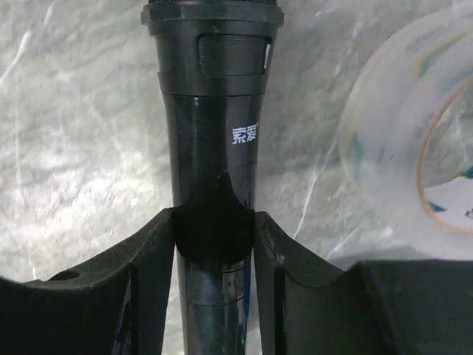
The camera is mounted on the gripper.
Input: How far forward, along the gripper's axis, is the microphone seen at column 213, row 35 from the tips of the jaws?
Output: ~0.6 inches
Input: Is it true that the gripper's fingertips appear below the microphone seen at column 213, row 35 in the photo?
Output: yes
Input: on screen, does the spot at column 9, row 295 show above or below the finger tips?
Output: below
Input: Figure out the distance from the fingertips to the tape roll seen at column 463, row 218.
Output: ~4.6 inches
